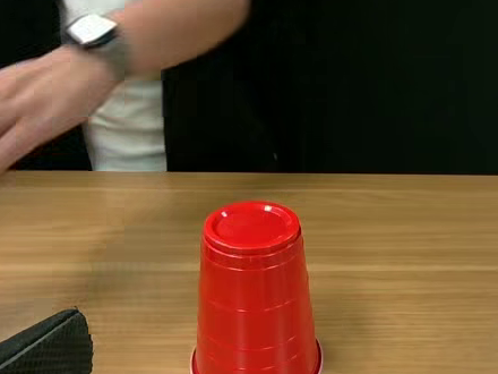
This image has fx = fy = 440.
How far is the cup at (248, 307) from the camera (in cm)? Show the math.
Real span: about 7.5 cm
Edges: (198, 307), (311, 307)
Span in the image = 311 - 198 = 113 px
Depth = focal length * real span / span in the image = 440 * 7.5 / 113 = 29.2 cm
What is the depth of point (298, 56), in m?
0.763
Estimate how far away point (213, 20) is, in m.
0.486
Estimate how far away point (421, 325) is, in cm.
35.9
